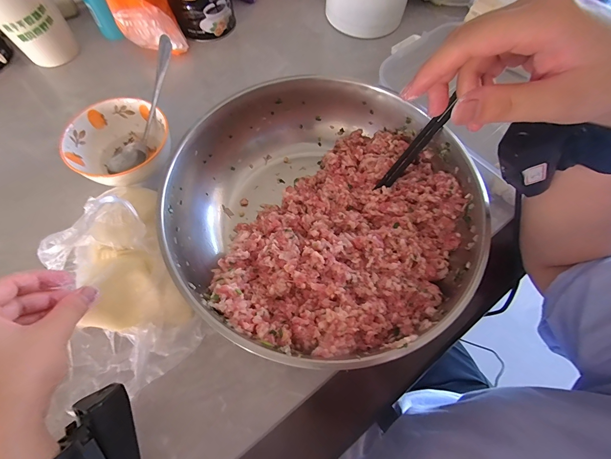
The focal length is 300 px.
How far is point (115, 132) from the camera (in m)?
0.331
